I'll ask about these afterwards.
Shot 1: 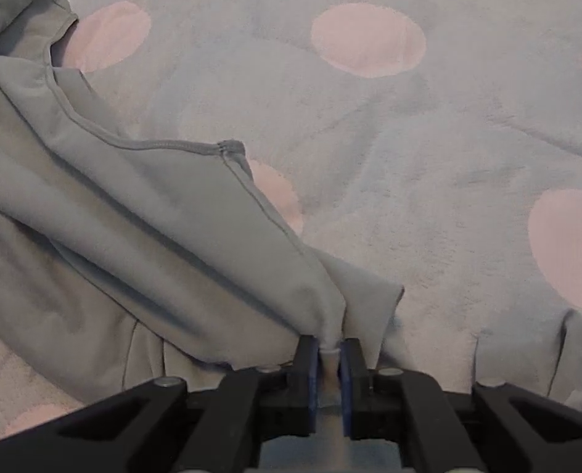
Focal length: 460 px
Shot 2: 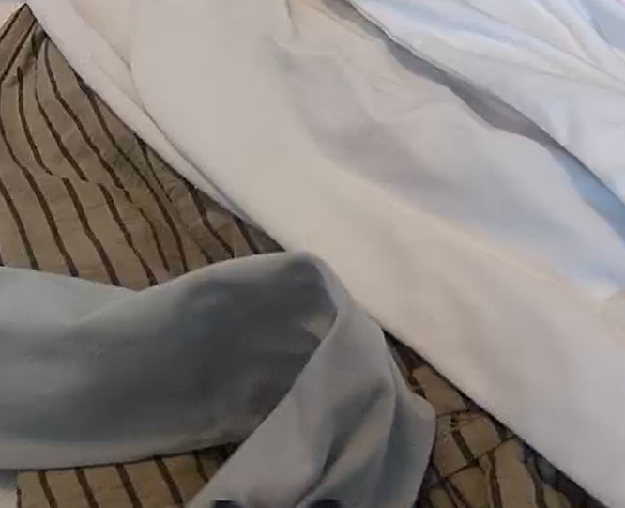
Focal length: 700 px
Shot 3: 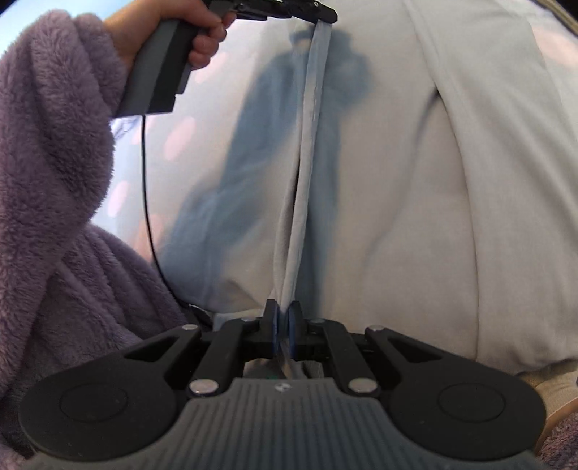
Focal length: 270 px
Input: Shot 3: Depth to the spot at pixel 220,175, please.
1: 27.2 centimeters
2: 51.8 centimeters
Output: 1
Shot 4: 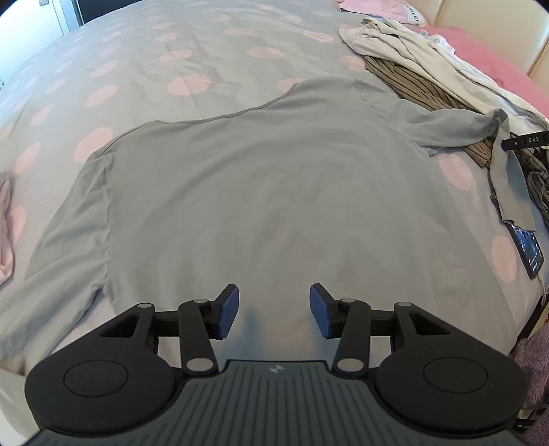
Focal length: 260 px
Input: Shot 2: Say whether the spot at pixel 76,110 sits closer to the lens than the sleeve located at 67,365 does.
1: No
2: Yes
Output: 1
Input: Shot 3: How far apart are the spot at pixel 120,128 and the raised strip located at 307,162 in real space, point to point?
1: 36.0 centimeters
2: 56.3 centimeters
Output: 2
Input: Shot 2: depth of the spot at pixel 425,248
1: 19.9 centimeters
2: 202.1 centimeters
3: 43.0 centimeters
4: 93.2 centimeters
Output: 1
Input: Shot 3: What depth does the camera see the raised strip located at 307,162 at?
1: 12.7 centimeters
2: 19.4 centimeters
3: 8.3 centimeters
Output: 2
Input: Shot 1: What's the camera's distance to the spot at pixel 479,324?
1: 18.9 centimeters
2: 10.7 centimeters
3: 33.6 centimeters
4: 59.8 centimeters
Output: 1
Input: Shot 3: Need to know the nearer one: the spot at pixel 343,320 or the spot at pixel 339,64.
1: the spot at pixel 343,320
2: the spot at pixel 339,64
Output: 1
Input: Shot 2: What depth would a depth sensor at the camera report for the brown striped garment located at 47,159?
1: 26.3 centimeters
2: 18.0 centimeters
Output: 1
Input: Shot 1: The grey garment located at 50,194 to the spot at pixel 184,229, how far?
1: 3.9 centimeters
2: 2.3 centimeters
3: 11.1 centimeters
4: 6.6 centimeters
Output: 4
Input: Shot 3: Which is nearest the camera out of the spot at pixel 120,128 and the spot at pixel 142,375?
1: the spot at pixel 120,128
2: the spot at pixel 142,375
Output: 2
